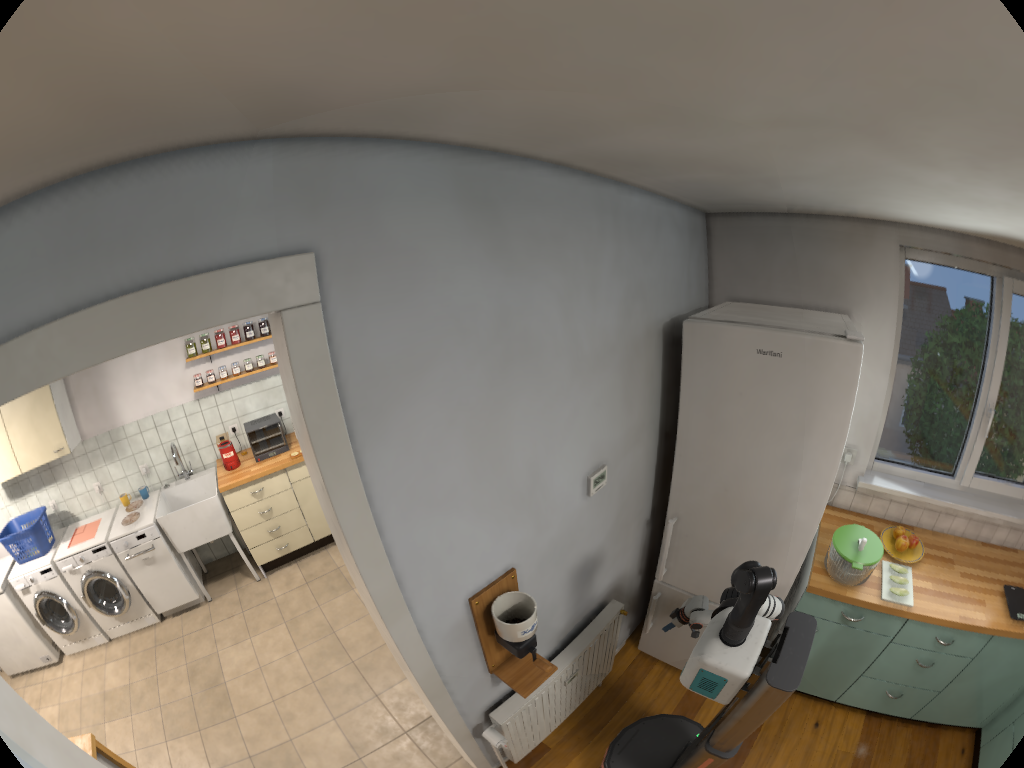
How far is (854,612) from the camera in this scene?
32.69 inches

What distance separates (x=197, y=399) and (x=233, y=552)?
1.47 m

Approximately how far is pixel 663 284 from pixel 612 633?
4.609ft

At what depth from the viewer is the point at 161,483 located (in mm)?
2056

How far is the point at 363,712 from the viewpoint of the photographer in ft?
4.48

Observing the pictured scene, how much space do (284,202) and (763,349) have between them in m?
1.20

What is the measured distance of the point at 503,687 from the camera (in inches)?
38.01

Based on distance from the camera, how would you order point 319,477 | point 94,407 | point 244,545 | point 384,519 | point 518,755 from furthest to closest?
point 244,545
point 94,407
point 518,755
point 384,519
point 319,477

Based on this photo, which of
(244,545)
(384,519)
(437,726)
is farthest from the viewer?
(244,545)

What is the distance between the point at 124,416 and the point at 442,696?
10.154 feet

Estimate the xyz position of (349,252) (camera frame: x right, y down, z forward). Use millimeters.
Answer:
(-234, -189, 482)

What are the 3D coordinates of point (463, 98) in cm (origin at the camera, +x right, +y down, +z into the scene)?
(-6.2, -36.4, 37.8)

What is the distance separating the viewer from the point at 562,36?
245mm

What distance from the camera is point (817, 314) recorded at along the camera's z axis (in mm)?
1135

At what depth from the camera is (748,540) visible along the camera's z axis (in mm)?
1101

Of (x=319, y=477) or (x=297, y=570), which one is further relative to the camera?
(x=297, y=570)

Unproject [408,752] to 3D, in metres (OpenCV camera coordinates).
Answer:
(-0.513, 1.825, 1.160)

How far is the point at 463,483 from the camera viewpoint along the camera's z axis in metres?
0.71

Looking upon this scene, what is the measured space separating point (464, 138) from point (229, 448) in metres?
2.82

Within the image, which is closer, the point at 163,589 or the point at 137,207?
the point at 137,207

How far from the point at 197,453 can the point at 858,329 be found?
434.0 centimetres

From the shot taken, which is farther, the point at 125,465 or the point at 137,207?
the point at 125,465

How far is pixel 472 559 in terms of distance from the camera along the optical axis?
0.76 m
